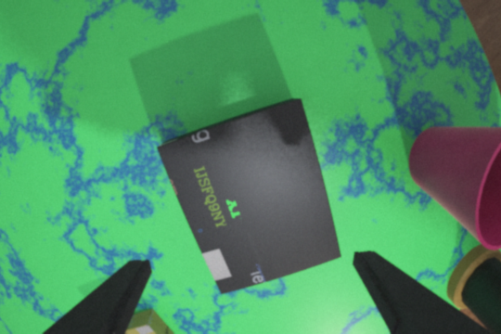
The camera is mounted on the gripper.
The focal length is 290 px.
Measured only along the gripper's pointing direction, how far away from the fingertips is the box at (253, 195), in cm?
10.0 cm.

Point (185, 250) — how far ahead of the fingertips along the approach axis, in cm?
12.9 cm.

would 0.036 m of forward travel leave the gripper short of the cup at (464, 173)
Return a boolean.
True

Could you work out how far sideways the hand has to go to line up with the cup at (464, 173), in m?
0.136 m to the right.

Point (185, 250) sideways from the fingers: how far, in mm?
56 mm to the left.

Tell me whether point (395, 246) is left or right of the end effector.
Right.

